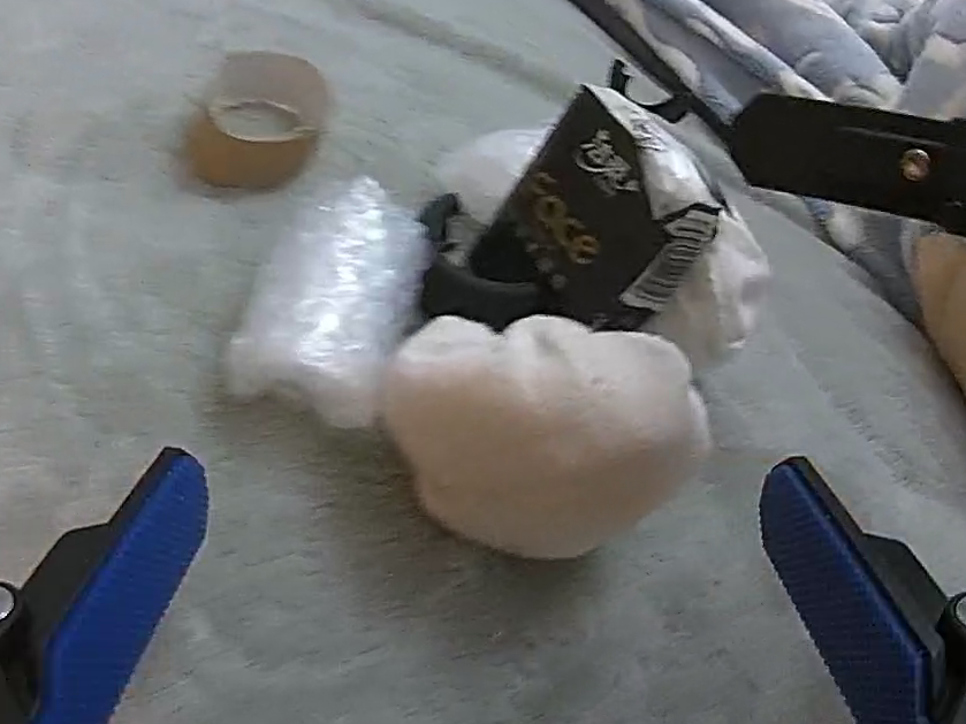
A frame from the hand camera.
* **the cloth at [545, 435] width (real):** 0.063 m.
